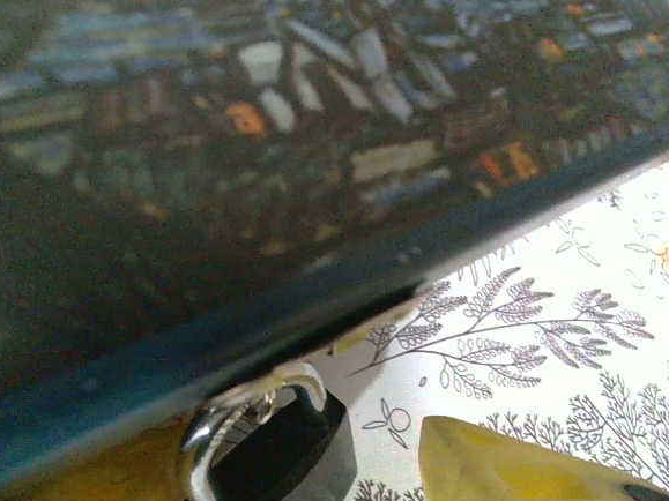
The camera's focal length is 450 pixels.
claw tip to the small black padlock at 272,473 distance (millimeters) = 18
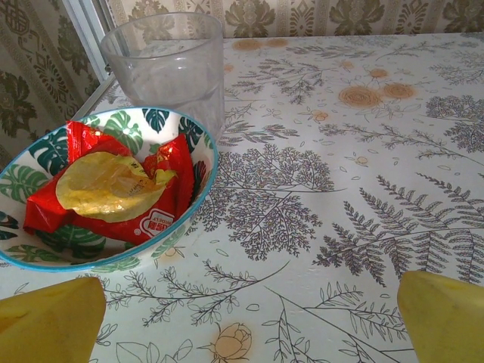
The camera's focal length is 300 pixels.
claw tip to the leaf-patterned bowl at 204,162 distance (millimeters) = 96
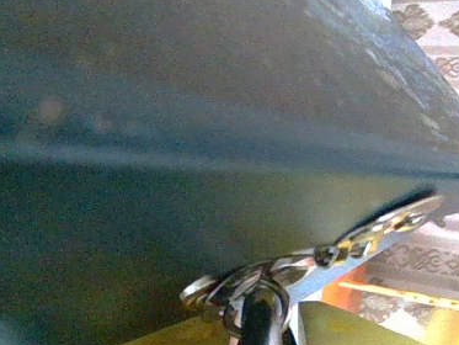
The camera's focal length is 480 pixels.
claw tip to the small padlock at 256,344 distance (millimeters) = 29
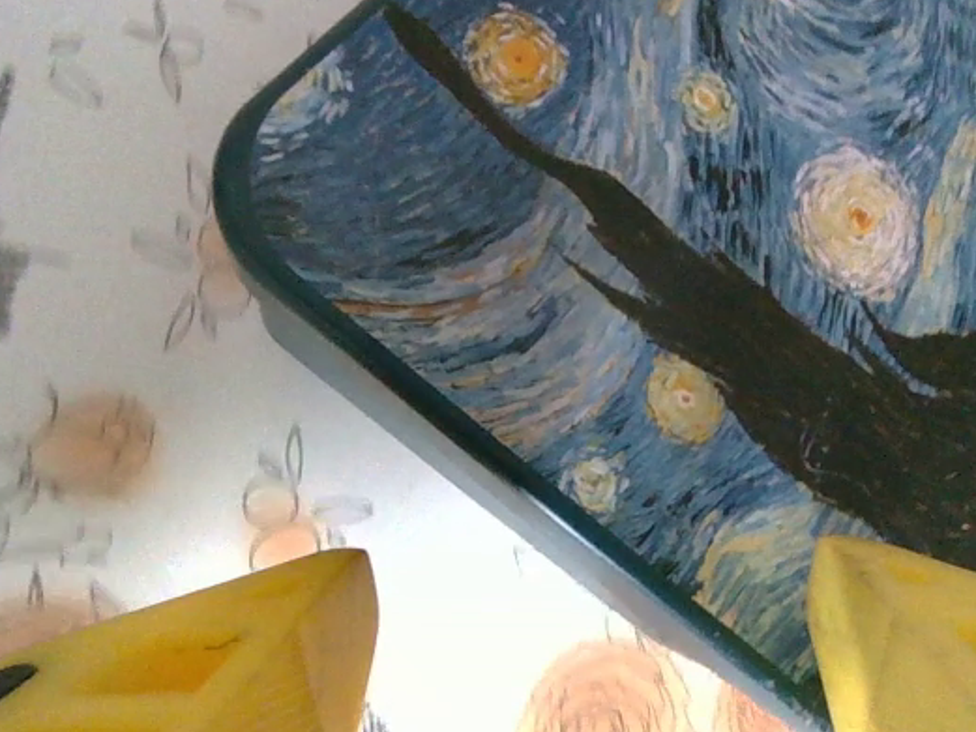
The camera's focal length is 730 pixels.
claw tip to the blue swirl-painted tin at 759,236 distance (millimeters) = 55
